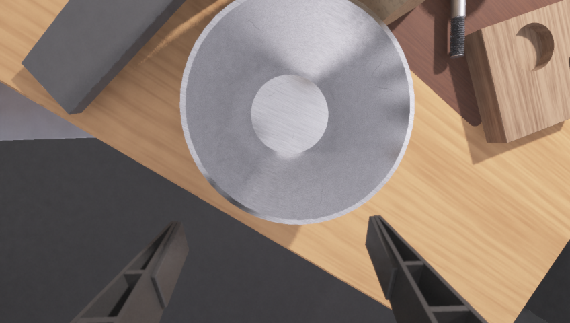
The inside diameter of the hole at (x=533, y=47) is 4.3 centimeters.
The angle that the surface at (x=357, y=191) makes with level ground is 59 degrees.
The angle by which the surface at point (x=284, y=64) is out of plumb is 36 degrees.
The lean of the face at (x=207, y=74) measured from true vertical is 33 degrees.
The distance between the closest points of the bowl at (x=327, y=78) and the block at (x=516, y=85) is 11.3 centimeters.
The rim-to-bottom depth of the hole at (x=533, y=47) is 1.1 centimeters.
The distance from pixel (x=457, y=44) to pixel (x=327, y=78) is 12.7 centimeters.
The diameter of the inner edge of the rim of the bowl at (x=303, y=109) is 15.6 centimeters.
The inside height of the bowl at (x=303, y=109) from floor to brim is 6.3 centimeters.
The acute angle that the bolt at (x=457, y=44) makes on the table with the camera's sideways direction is 87 degrees.
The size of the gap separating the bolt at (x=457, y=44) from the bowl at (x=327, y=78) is 9.6 centimeters.
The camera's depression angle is 81 degrees.
